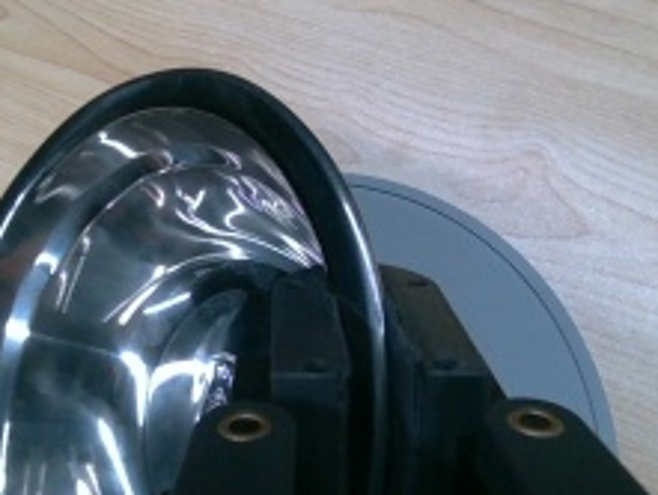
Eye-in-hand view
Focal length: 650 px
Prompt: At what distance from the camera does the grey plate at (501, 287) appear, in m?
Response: About 0.17 meters.

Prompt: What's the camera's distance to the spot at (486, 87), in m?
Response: About 0.20 meters.

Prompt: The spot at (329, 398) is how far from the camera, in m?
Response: About 0.08 meters.

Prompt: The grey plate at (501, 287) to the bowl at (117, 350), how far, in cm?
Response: About 10 centimeters.

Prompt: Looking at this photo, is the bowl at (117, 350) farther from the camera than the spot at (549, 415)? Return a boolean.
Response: True

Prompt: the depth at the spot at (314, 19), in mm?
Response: About 221 millimeters.

